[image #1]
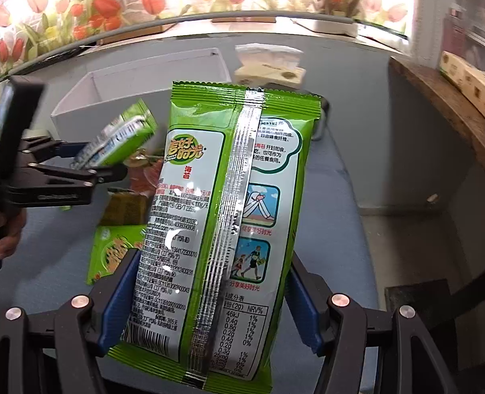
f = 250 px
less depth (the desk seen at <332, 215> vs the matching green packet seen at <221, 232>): The matching green packet
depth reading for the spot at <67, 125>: 298 millimetres
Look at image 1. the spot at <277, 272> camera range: 93 millimetres
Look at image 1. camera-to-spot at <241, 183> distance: 100 millimetres
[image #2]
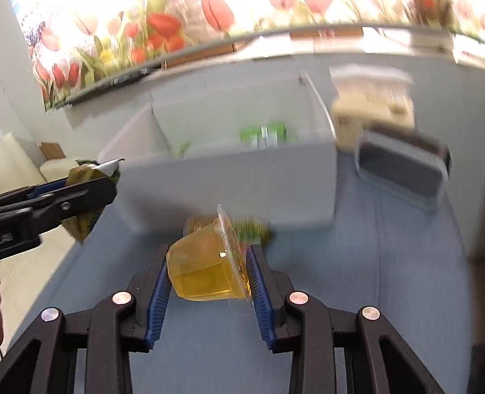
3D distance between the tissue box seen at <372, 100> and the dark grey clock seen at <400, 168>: 119 millimetres
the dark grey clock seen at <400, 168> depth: 265 millimetres
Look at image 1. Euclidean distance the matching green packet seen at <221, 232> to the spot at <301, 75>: 441 millimetres
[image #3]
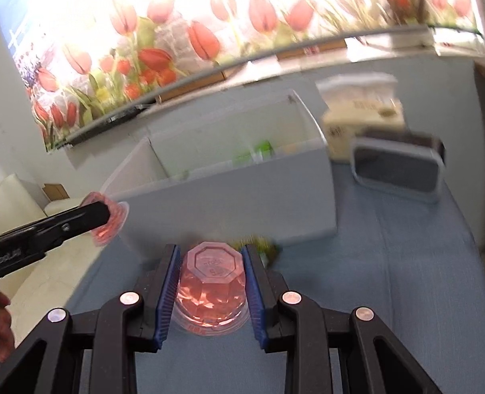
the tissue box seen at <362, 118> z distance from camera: 318 millimetres
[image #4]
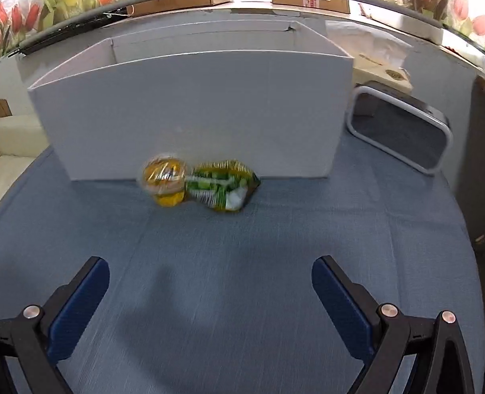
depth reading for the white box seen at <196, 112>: 180 millimetres
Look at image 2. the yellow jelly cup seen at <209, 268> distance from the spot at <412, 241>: 251 millimetres
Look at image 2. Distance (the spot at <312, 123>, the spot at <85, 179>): 336 millimetres
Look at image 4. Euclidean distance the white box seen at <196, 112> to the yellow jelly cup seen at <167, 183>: 60 millimetres
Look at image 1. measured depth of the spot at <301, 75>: 436 millimetres
